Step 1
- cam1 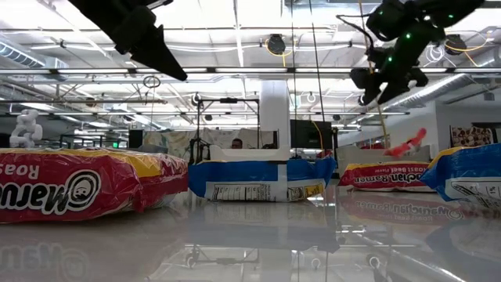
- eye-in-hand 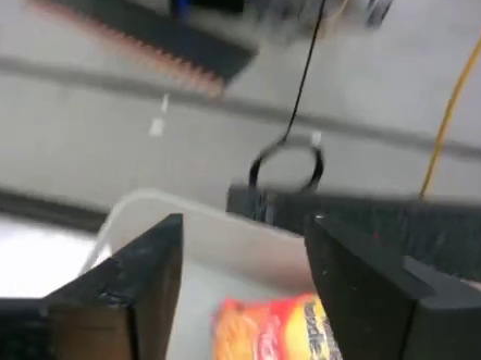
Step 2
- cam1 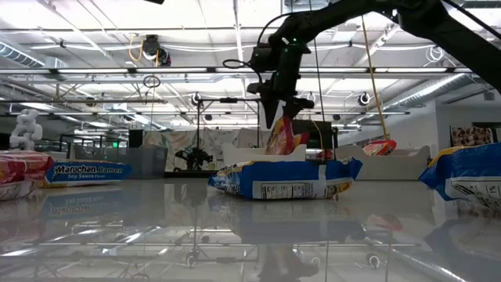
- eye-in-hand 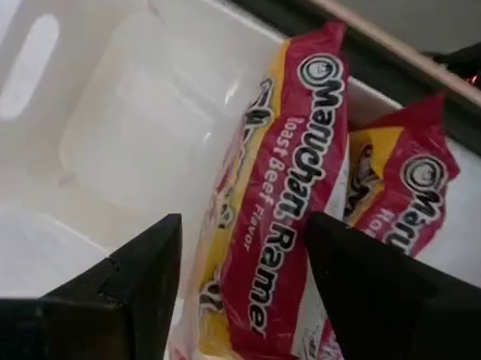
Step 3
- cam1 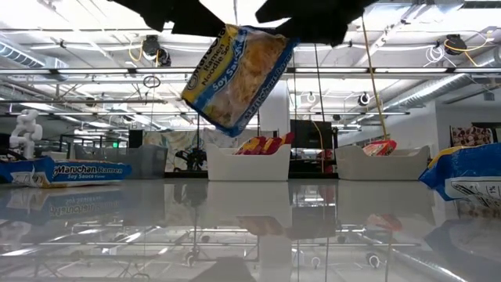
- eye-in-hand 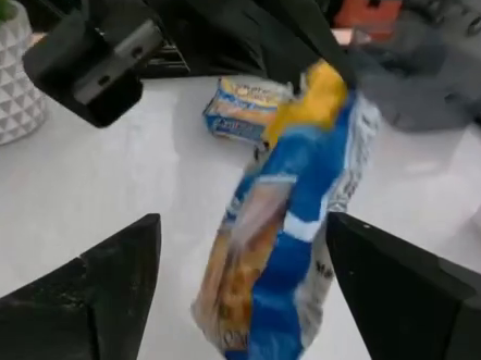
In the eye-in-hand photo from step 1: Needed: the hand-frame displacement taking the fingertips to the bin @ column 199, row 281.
Roughly 1.9 cm to the left, 13.2 cm down and 13.9 cm forward.
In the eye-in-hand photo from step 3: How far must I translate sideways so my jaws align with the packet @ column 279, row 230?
Looks like 1.0 cm to the right.
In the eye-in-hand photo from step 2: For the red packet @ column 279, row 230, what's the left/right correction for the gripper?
Close to 1.0 cm to the right.
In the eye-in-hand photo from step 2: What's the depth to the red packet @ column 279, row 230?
Its depth is about 10.6 cm.
